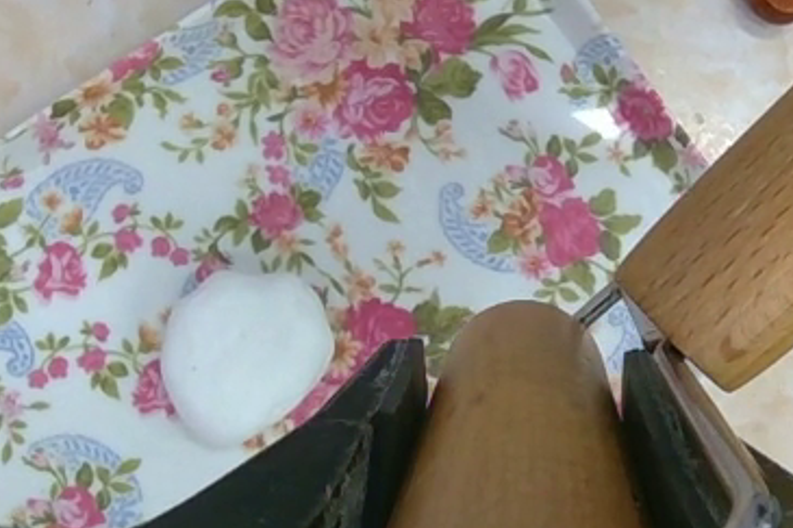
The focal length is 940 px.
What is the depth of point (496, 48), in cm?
35.6
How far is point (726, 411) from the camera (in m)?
0.357
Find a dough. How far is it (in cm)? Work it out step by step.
Position in the image: (246, 357)
Endpoints: (176, 415), (306, 286)
Apparent span = sqrt((306 - 176)**2 + (415 - 286)**2) = 183 px
True span ~ 6.0 cm
Distance from the camera = focal length * true span / apparent span = 940 * 6.0 / 183 = 30.8 cm
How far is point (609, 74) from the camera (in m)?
0.356
